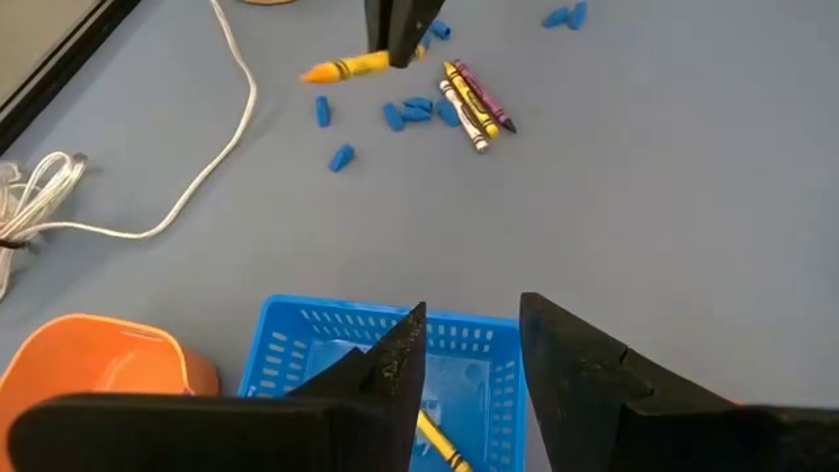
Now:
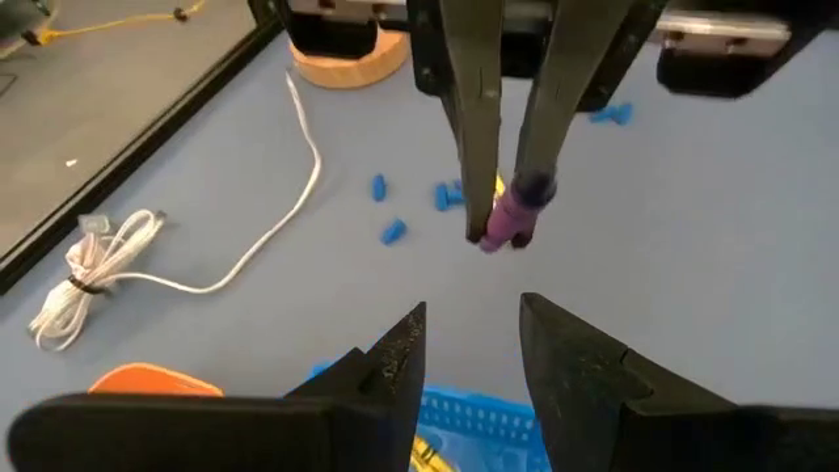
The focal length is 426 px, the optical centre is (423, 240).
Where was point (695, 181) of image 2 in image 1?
[648, 87]
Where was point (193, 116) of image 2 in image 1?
[102, 41]
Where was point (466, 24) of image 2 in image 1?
moved
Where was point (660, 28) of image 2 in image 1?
moved
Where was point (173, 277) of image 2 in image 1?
[106, 223]
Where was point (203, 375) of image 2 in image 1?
[150, 319]
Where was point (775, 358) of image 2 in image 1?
[718, 255]
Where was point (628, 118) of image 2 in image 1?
[581, 21]
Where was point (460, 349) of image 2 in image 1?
[419, 272]
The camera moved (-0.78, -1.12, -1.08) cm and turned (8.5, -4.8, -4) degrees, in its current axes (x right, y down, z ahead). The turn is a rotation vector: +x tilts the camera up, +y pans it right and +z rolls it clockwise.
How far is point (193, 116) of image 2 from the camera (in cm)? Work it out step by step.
Same point in image 1: (102, 41)
Lens distortion: small
Corrected for the turn = (102, 41) rotated by (-8.5, 4.8, 4) degrees = (181, 104)
Parallax in x = 181 - 193 = -12 px
Pixels from centre = 181 - 423 = -242 px
Depth = (focal length * move right - pixels from centre * move ahead) / parallax = (426 * (-0.78) - (-242) * (-1.08)) / (-12) = (-332.28 - 261.36) / (-12) = -593.64 / (-12) = 49.5 cm
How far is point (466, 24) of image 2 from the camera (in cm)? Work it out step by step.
Same point in image 1: it moved, so can't triangulate
Depth by eye: about 12.6 cm
